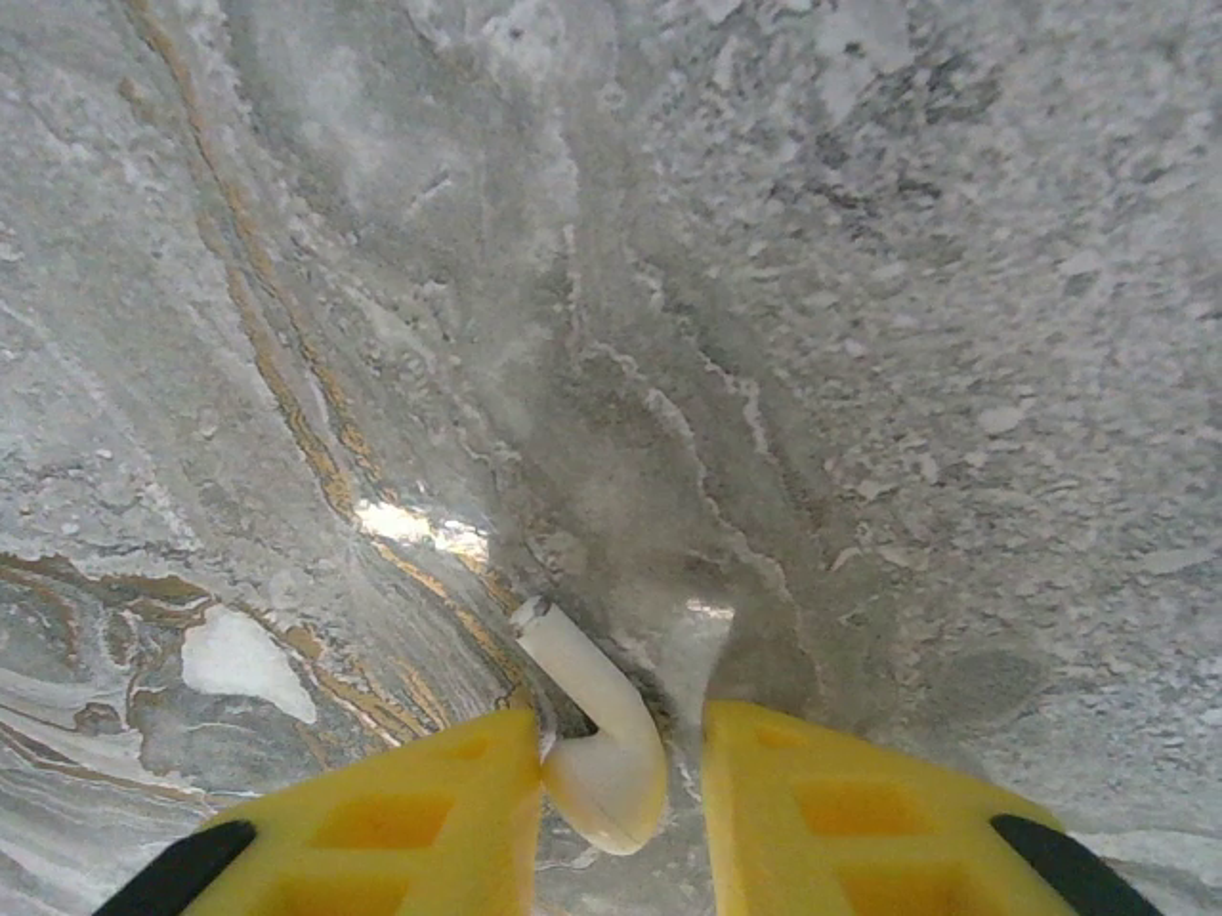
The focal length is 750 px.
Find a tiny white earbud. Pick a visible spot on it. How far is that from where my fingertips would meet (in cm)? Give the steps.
Where the fingertips would meet: pixel (622, 740), depth ≈ 9.4 cm
Tiny white earbud: pixel (608, 773), depth ≈ 9.1 cm
Ahead = object depth − fingertip depth = 9.1 − 9.4 = -0.3 cm
Right of the fingertips ≈ -0.2 cm
Down from the fingertips ≈ 0.3 cm
Distance = √(ahead² + right² + down²) = √((-0.3)² + (-0.2)² + 0.3²) = 0.5 cm
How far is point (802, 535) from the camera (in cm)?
8.0
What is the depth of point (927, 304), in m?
0.07
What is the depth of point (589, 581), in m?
0.09
